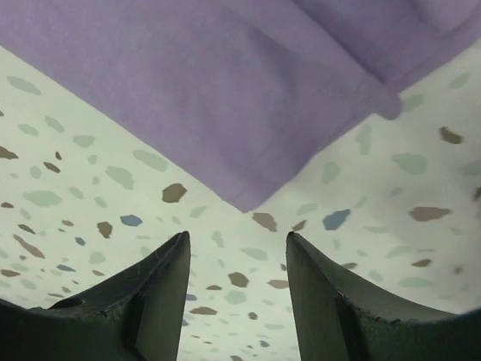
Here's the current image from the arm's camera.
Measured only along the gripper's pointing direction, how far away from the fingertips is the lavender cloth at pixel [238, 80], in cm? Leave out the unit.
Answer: 6.1
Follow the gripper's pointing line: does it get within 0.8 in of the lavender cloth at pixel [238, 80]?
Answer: no
